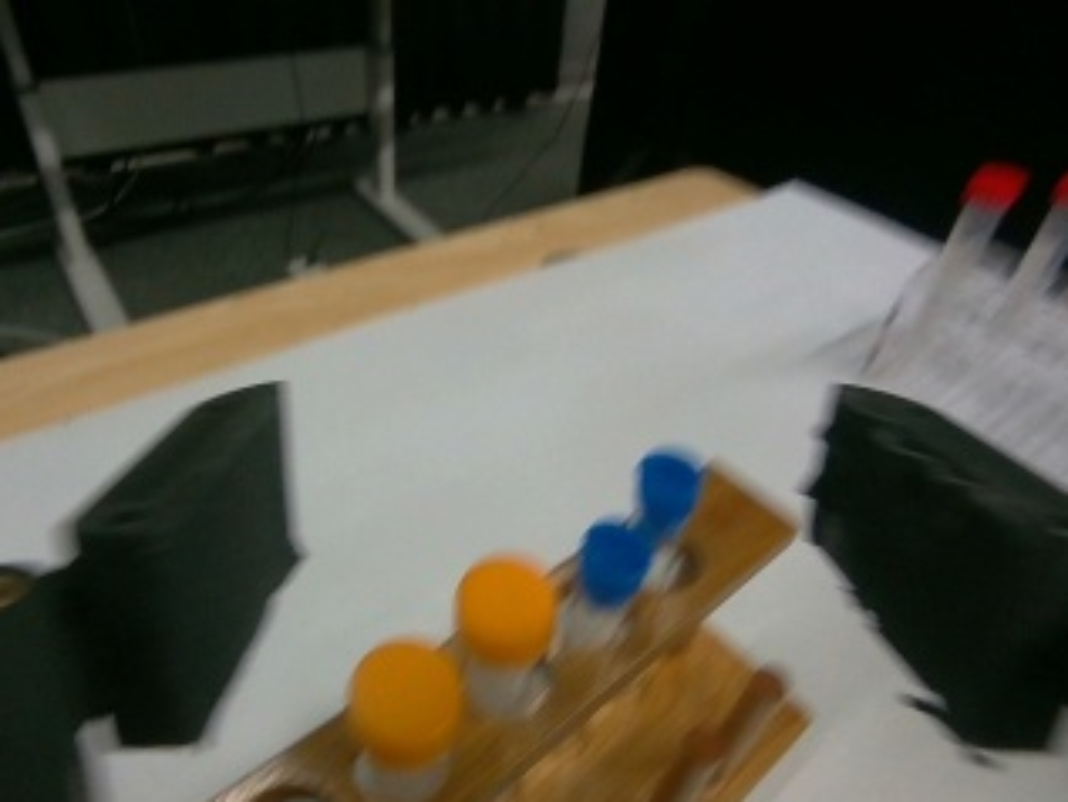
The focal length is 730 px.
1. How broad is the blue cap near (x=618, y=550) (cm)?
1.5 centimeters
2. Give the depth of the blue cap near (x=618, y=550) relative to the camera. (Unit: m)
0.165 meters
